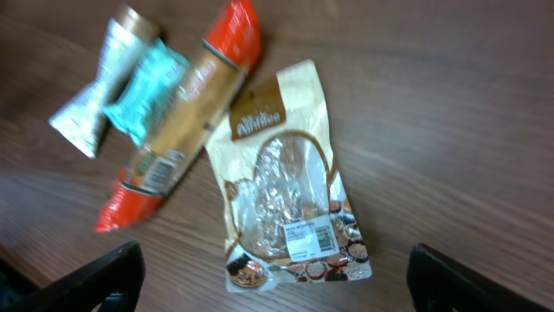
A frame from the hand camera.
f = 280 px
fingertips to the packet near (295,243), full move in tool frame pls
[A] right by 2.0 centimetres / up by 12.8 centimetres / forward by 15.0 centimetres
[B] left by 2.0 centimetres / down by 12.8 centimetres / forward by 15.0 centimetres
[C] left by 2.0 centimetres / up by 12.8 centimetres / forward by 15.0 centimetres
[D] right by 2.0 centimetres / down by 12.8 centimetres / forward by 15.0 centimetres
[D] right by 2.0 centimetres / down by 12.8 centimetres / forward by 15.0 centimetres

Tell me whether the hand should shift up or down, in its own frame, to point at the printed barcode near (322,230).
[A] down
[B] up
[A] down

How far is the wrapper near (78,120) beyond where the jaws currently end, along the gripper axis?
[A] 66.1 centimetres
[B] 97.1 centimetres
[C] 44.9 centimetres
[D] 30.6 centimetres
[D] 30.6 centimetres

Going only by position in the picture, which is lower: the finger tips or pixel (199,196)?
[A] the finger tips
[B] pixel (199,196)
[A] the finger tips

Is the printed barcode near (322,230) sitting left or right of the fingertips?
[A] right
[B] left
[A] right

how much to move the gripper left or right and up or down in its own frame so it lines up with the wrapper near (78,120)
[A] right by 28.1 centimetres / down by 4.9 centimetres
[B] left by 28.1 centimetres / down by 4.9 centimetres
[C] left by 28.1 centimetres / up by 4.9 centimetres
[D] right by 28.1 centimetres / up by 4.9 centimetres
[B] left by 28.1 centimetres / down by 4.9 centimetres

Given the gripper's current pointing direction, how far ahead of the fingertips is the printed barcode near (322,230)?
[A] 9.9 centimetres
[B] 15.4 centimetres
[B] 15.4 centimetres

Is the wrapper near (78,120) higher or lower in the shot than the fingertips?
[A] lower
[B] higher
[B] higher

